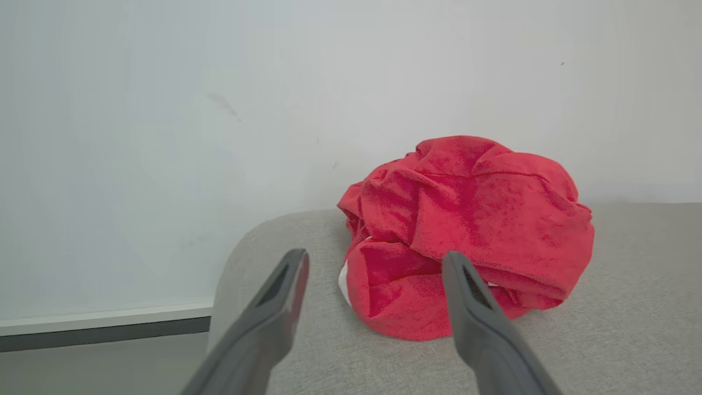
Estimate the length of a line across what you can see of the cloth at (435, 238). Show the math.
Actual size ≈ 17.2 cm
Endpoints: (345, 262), (576, 201)
Apparent size = √((576 − 345)² + (262 − 201)²) = 239 px
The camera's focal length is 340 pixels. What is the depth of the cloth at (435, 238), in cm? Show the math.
Depth = focal length × actual size ÷ apparent size = 340 × 17.2 ÷ 239 = 24.5 cm
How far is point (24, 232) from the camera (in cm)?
47.2
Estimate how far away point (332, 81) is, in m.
0.478
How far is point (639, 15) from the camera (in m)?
0.537
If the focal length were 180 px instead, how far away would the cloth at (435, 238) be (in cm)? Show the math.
Depth = focal length × actual size ÷ apparent size = 180 × 17.2 ÷ 239 = 13.0 cm
